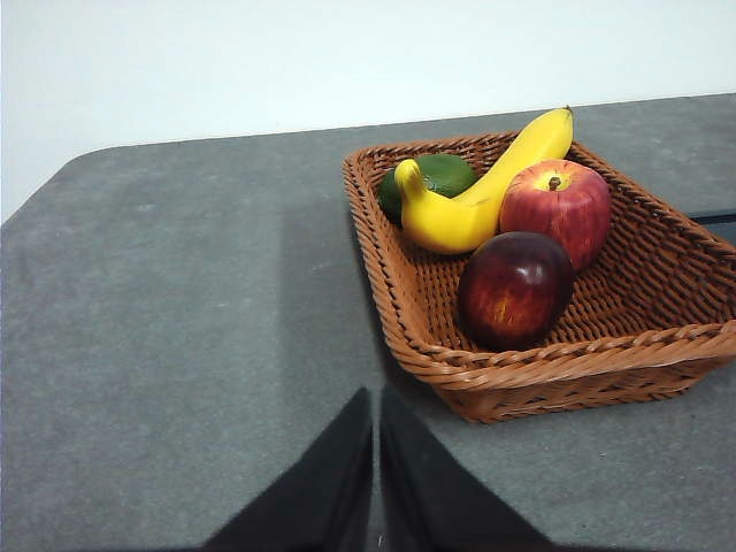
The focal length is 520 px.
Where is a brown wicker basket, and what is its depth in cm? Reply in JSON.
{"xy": [541, 368], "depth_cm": 21.3}
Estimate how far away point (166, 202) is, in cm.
51.4
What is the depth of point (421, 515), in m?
0.073
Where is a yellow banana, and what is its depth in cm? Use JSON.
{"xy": [483, 190], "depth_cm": 37.9}
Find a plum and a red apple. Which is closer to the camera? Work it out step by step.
Plum: pixel (514, 289), depth ~ 26.7 cm
Red apple: pixel (557, 207), depth ~ 31.8 cm
Depths: 26.7 < 31.8
Closer: plum
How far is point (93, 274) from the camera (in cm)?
40.5
